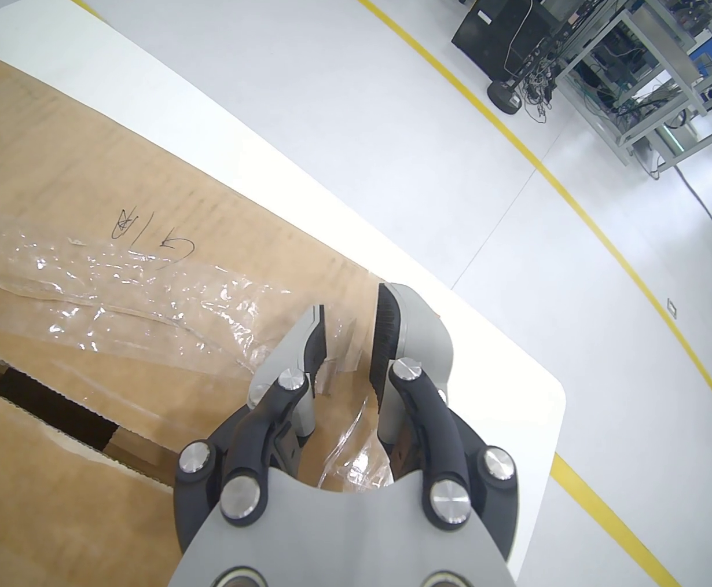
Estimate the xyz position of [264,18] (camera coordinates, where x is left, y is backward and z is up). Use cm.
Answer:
(44.9, -131.1, 135.5)

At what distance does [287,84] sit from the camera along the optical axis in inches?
48.47

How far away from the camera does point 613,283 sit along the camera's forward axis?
164.5 centimetres

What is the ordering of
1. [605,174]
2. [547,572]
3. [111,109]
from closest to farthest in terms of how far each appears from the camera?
1. [111,109]
2. [547,572]
3. [605,174]

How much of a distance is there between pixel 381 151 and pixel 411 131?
25.7cm

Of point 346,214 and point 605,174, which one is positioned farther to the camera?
point 605,174

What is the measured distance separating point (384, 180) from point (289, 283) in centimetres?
108.3

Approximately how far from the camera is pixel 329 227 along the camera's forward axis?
361 mm

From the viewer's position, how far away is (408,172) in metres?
1.33

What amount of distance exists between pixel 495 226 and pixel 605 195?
1262 mm

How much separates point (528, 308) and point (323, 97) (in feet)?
4.48

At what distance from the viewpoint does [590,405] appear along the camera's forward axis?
1277mm

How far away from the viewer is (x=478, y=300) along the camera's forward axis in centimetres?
122.7

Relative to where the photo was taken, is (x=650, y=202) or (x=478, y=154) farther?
(x=650, y=202)

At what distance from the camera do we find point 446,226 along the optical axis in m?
1.30

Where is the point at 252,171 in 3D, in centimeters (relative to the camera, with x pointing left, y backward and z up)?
(13.0, -35.1, 15.0)

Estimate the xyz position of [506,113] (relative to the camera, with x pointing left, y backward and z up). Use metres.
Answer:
(-0.996, -1.828, 1.178)

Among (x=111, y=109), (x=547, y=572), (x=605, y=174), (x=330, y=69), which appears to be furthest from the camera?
(x=605, y=174)

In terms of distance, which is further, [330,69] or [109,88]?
[330,69]

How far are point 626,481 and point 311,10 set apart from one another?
2820mm

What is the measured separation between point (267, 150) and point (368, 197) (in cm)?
87.1

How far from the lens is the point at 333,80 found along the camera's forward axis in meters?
1.34

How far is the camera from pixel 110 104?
0.32 m
